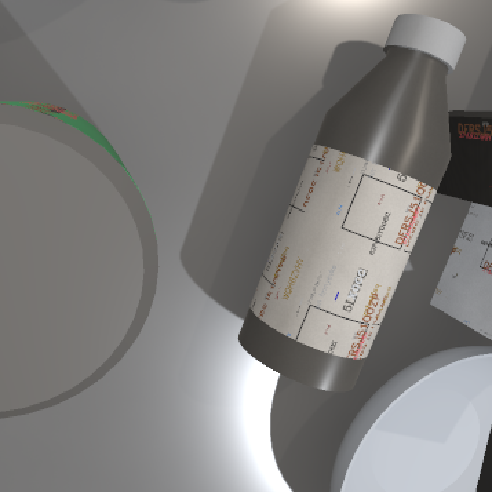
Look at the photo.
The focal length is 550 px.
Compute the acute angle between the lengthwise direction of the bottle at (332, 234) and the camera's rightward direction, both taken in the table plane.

68 deg.

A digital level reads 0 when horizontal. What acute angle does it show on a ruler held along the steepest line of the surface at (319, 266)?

40 deg.

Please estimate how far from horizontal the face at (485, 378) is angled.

26 deg.

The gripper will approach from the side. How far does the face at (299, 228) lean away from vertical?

18 deg.

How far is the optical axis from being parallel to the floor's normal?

22 deg.

